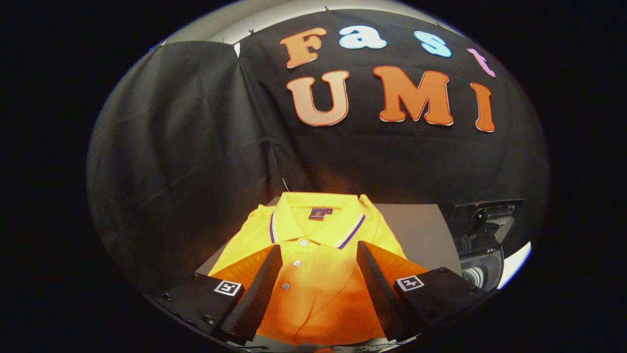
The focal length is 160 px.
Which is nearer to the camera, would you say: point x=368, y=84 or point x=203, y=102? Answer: Point x=203, y=102
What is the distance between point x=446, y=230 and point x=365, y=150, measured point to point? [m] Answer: 0.601 meters
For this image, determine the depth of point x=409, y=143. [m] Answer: 0.642 meters
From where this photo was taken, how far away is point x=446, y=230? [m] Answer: 0.208 meters
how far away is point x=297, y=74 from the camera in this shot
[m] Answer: 0.631 meters
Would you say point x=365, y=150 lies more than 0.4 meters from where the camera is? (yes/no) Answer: Yes
